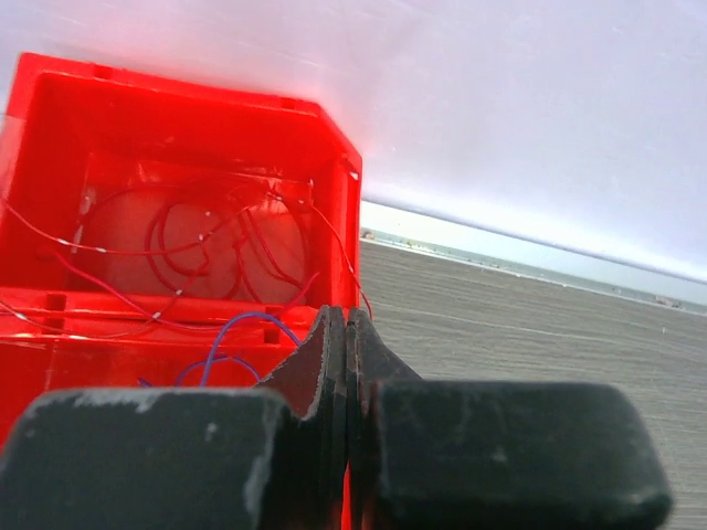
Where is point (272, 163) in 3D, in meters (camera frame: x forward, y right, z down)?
(0.277, -0.052, -0.066)

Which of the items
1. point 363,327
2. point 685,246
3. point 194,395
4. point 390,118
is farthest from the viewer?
point 685,246

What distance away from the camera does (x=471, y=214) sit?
0.332 m

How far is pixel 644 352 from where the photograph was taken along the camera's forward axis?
35.4cm

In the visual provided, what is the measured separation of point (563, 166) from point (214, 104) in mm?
201

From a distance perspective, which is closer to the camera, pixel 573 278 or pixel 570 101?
pixel 570 101

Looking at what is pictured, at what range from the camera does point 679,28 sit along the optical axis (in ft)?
0.529

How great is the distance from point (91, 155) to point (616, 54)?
27.5cm

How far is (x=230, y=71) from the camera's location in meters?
0.215

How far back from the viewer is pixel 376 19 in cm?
17.5

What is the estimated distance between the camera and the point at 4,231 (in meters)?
0.185

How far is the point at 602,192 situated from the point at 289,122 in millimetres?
203

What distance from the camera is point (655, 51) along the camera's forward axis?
17.2cm

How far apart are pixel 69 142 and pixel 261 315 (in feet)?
0.469

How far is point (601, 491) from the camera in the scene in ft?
0.098

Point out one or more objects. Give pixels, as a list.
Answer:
- bluish cord (253, 314)

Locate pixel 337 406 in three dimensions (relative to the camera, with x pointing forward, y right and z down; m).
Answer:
(0.072, -0.003, 0.023)

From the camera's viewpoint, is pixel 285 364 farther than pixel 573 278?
No
